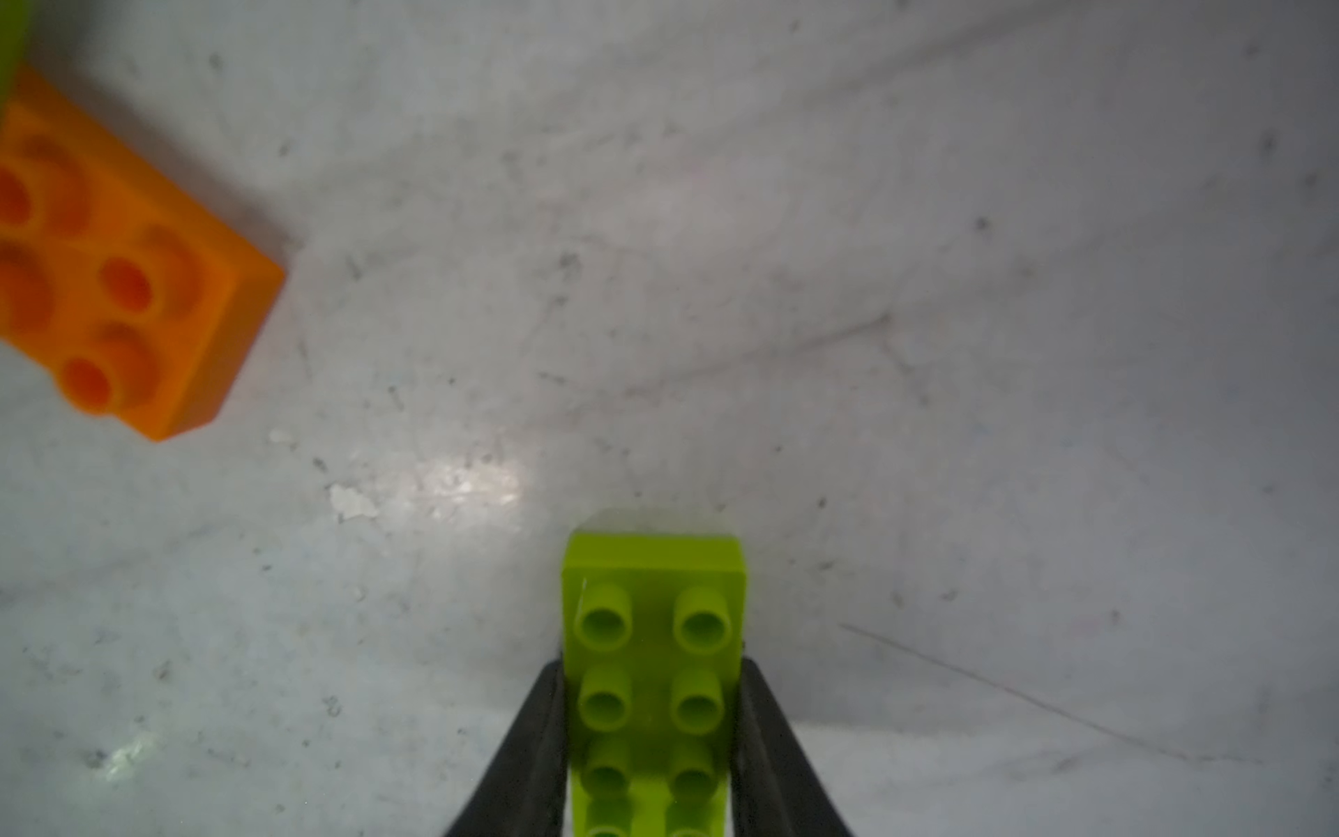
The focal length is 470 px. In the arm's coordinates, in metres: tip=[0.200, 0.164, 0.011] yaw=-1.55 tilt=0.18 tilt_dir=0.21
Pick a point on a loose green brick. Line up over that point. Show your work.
Loose green brick: at (653, 572)
Where the gripper would land: (660, 687)
Gap right in the image ≈ -0.001 m
Gap up in the image ≈ 0.031 m
Image right, in the arm's axes = (cos(yaw), sin(yaw)) = (cos(-1.55), sin(-1.55)) = (0.021, -1.000)
Image up, in the arm's axes = (-sin(yaw), cos(yaw)) = (1.000, 0.021)
Move = gap right × image right + gap up × image up = -0.001 × (0.021, -1.000) + 0.031 × (1.000, 0.021) = (0.031, 0.002) m
New position = tip + move = (0.200, 0.164) + (0.031, 0.002) = (0.231, 0.166) m
Distance to move = √(0.031² + 0.002²) = 0.031 m
Lined up already (within 0.02 m)? 0.031 ≥ 0.02, so no
